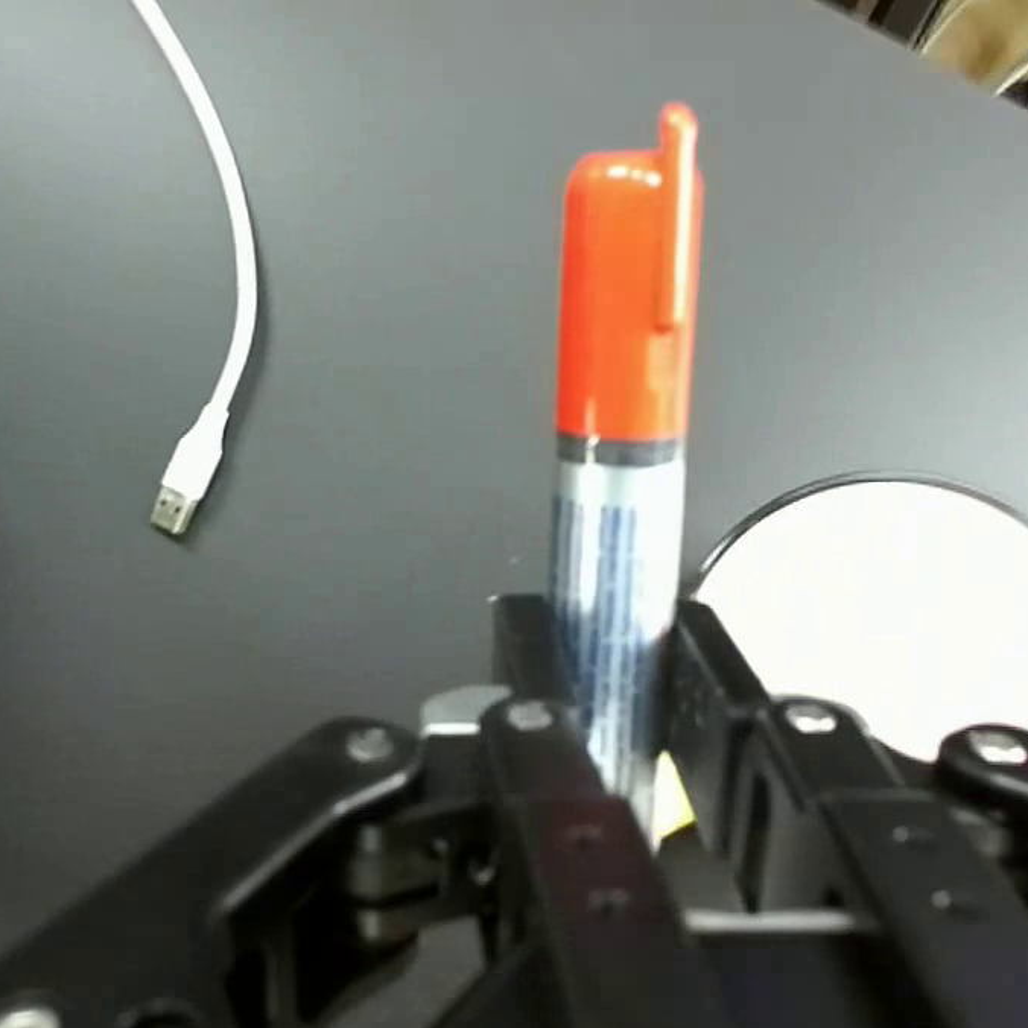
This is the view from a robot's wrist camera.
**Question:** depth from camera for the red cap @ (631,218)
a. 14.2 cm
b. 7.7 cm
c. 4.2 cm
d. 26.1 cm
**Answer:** a.

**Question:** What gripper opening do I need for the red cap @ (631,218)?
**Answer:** 1.7 cm

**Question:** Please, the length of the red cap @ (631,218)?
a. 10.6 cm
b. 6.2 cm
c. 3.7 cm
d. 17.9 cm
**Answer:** c.

